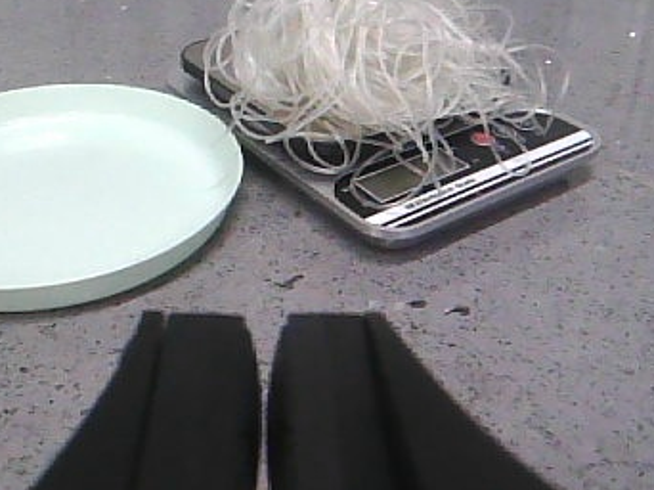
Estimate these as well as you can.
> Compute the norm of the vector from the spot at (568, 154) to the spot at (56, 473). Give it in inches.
approx 16 inches
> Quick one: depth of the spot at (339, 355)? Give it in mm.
Looks like 107 millimetres.
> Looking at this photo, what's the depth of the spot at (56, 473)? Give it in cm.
Depth: 8 centimetres.
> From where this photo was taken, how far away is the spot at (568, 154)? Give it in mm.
I'd estimate 458 millimetres.
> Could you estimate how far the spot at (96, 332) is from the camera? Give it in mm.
The spot at (96, 332) sits about 370 millimetres away.
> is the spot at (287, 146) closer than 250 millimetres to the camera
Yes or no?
no
